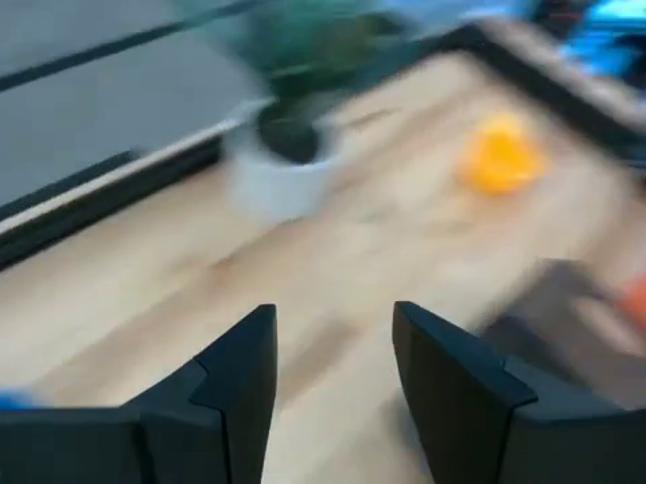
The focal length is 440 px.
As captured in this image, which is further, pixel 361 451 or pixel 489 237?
pixel 489 237

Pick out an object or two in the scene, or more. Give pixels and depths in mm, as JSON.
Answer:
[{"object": "basket", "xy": [560, 303], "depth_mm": 394}]

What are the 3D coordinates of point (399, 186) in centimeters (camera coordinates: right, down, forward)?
(8.4, -6.2, 49.7)

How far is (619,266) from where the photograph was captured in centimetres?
50.3

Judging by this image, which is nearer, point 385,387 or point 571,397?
point 571,397

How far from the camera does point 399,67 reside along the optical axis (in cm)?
62.0

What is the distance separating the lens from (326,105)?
32.1 centimetres

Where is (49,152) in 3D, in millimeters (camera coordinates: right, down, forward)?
(-830, -272, 1264)

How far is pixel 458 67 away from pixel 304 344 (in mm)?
519

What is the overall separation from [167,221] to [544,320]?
0.36m

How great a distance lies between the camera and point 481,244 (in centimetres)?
47.5

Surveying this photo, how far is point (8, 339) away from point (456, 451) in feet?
1.12

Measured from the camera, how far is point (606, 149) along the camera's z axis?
634 mm

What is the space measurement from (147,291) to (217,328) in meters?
0.07

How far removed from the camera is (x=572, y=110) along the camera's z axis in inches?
25.42

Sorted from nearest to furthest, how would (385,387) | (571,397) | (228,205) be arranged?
(571,397) < (385,387) < (228,205)

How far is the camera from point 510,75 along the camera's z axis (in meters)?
0.67

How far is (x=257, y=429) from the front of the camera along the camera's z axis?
0.256 ft
